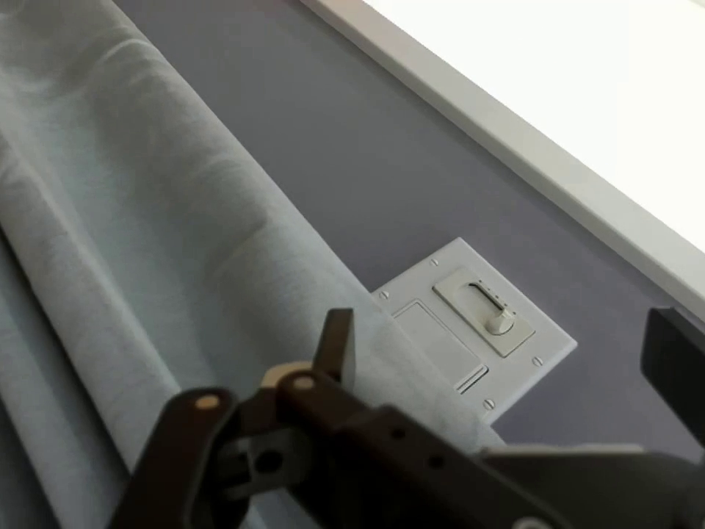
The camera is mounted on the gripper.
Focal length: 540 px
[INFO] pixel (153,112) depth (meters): 0.263
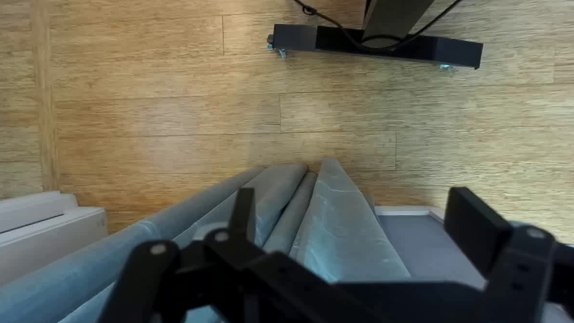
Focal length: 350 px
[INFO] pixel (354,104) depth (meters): 1.361
